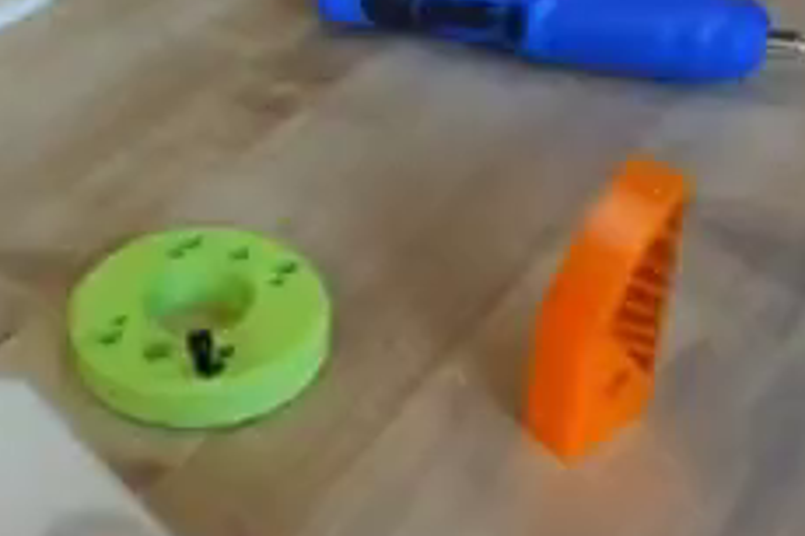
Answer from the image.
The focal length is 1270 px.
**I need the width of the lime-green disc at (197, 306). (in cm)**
8.6

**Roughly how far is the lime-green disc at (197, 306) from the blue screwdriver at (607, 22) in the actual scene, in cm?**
23.5

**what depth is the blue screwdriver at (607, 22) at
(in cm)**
55.6

